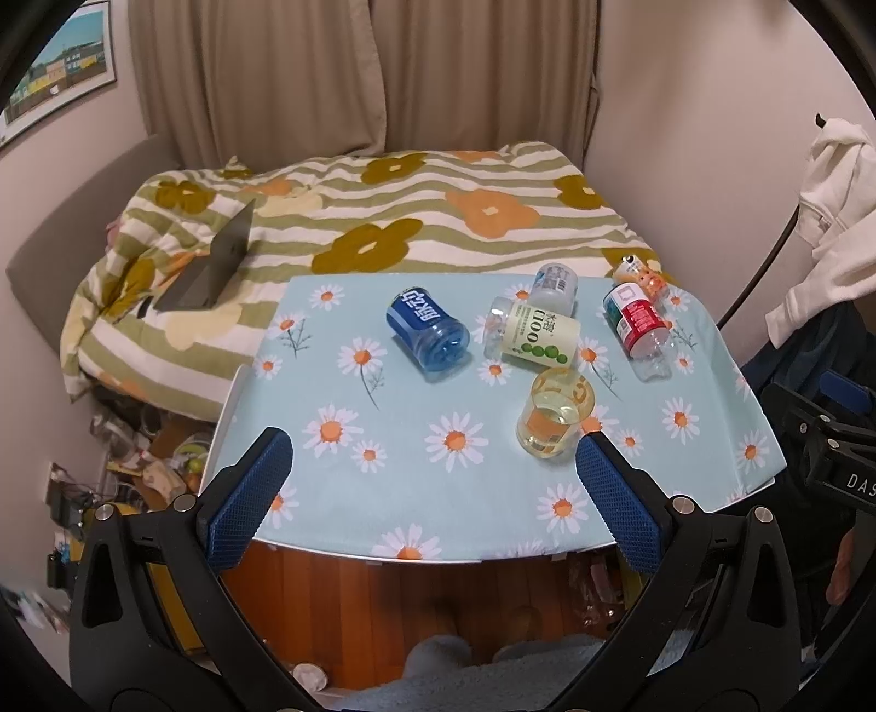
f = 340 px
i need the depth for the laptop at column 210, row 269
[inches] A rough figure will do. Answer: 27
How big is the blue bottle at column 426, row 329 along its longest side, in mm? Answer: 108
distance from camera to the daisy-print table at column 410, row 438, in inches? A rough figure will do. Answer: 13
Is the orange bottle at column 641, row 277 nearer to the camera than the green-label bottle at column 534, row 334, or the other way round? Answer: green-label bottle
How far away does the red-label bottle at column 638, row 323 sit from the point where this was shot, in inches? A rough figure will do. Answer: 15
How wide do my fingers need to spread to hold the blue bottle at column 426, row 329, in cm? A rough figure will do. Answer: 6
